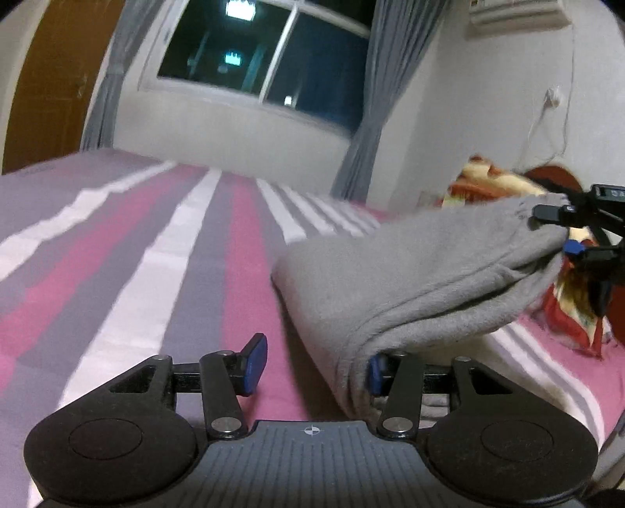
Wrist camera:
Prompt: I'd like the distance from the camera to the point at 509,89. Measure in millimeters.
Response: It's roughly 1219 mm from the lens.

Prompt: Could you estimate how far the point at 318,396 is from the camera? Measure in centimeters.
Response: Roughly 21.0 cm.

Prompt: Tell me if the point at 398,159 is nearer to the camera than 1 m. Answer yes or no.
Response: No

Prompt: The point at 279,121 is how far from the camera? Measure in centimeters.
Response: Close to 183.5 cm.

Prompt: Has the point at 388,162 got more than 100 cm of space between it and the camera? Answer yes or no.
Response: Yes

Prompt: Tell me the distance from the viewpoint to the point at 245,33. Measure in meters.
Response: The depth is 1.497 m.

